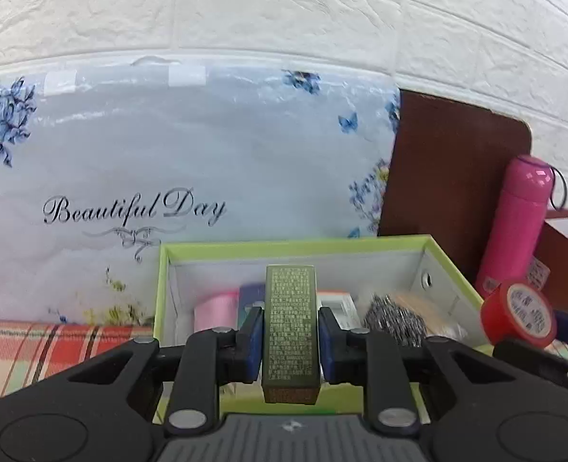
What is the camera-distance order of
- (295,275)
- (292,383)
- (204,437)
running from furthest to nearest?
(295,275) > (292,383) > (204,437)

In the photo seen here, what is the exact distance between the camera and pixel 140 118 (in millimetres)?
255

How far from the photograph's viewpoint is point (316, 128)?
0.29 meters

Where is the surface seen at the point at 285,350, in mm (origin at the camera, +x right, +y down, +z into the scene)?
(0, 44, 126)

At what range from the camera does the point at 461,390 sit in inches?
2.60

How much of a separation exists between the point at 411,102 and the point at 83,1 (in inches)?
11.98

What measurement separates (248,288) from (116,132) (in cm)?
18.7

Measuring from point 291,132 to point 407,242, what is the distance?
6.75 inches

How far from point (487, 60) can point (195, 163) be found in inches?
12.85

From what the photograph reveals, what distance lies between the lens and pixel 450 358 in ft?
0.27

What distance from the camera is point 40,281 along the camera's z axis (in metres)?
0.30

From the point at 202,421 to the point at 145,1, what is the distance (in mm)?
294

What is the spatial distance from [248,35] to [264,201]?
14.7 cm

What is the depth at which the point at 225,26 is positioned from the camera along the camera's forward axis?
25.5cm

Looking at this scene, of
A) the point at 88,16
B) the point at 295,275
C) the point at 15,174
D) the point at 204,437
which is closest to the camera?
the point at 204,437

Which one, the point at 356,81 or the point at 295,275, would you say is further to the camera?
the point at 356,81

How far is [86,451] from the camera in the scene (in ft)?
0.15

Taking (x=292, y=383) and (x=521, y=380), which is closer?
(x=521, y=380)

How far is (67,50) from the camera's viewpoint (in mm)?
229

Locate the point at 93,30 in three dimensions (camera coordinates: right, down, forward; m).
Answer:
(-0.157, -0.164, 0.228)

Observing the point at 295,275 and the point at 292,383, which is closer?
the point at 292,383

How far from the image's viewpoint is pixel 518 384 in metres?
0.06

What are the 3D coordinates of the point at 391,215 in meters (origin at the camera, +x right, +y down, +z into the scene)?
(0.111, -0.016, 0.357)
